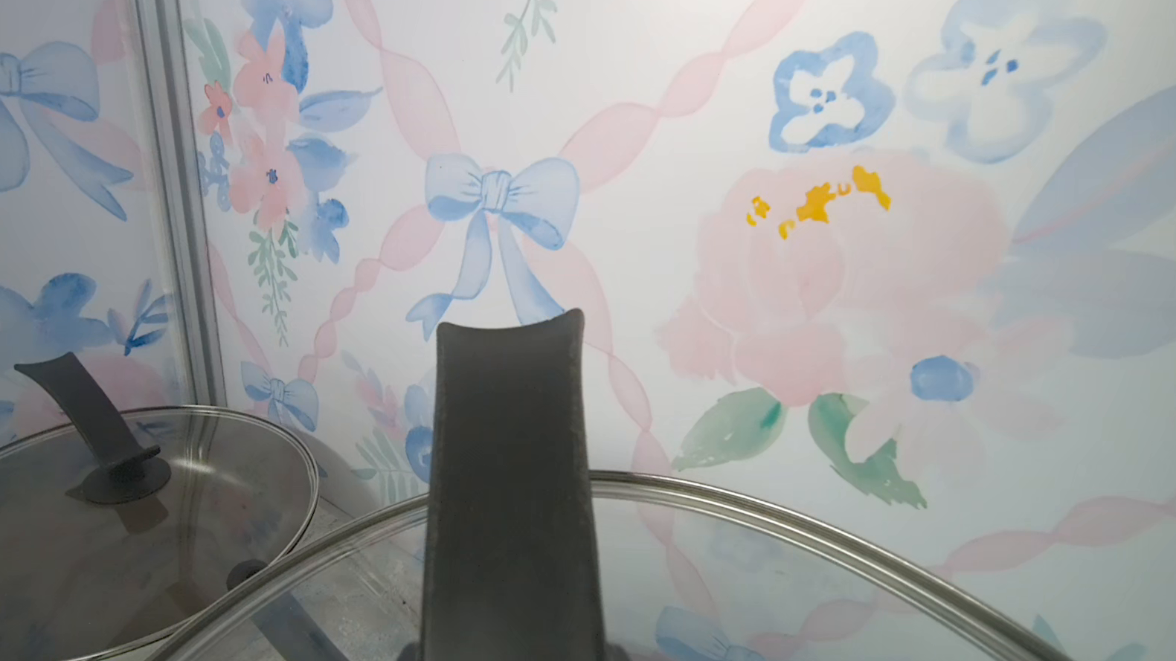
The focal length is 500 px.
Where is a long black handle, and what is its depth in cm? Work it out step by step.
Location: (504, 521)
Edges: (423, 585), (599, 571)
Span in pixels = sqrt((599 - 423)^2 + (585 - 571)^2) = 177 px
Physical span: about 3.2 cm
Distance from the camera = focal length * physical span / span in pixels = 500 * 3.2 / 177 = 9.0 cm
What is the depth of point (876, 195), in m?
0.29
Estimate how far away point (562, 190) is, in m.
0.38
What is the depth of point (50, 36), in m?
0.46
